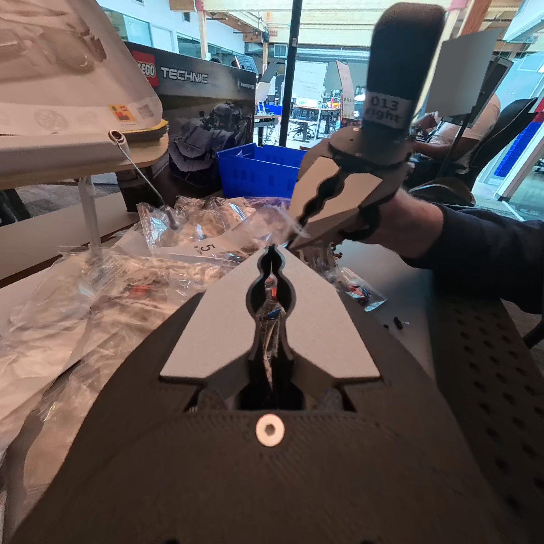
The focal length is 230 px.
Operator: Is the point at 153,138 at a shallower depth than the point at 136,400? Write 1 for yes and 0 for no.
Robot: 0
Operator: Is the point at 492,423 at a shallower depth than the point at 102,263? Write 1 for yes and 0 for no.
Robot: 1
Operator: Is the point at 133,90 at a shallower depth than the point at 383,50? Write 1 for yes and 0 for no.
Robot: 0
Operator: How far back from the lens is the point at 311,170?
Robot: I'd estimate 20.3 centimetres.
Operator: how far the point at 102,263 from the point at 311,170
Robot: I'd say 27.6 centimetres.
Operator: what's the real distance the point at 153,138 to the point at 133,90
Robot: 4.2 centimetres
